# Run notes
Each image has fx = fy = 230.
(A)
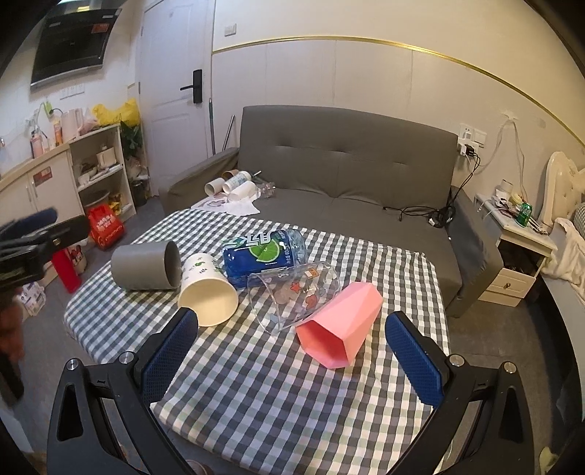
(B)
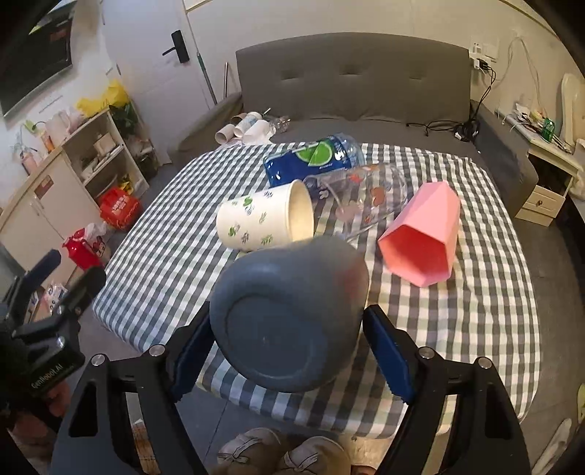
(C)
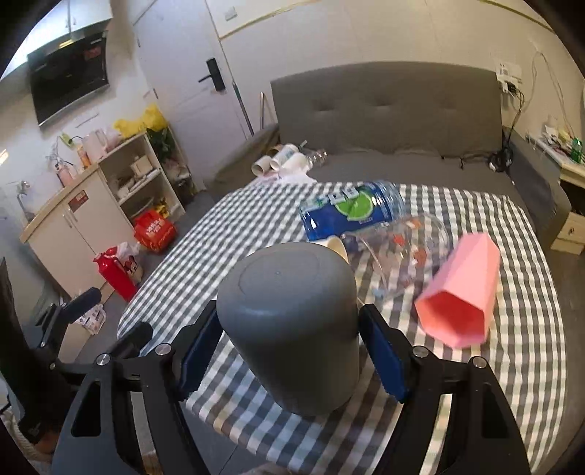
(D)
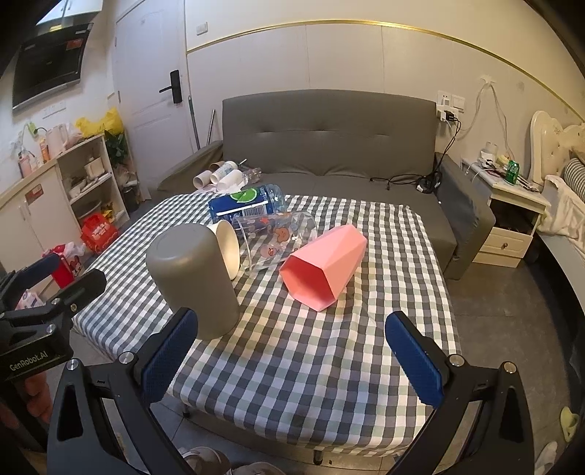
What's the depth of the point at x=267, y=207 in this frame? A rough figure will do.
312 millimeters
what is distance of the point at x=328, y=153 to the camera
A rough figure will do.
1057 millimeters
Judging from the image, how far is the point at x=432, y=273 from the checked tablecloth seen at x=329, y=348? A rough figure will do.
176 millimeters
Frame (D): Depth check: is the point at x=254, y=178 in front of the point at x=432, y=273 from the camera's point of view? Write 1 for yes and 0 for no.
0
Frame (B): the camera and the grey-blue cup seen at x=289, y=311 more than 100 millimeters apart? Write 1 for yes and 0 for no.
0
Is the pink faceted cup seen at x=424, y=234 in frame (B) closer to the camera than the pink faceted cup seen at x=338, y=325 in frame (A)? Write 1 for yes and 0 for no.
1
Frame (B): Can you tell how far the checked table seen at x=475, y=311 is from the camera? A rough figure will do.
150 millimeters
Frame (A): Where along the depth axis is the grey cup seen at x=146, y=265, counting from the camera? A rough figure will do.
259 millimeters
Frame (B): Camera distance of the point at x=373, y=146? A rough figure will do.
339 millimeters
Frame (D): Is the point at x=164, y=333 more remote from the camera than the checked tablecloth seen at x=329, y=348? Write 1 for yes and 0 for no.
0
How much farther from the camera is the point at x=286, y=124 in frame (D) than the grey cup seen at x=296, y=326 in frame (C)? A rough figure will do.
976 millimeters
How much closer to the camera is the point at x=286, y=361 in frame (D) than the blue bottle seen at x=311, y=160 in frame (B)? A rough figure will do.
40 millimeters
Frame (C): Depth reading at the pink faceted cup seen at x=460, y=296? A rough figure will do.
118 millimeters
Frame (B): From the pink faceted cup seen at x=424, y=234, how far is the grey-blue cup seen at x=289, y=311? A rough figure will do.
123 millimeters
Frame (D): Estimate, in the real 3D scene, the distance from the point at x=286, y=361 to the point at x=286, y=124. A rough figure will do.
1135 millimeters
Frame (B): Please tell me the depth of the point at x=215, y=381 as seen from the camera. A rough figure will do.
156 millimeters
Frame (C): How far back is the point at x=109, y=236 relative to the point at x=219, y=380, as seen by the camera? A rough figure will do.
997 millimeters
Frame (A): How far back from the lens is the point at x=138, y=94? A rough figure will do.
1311 millimeters
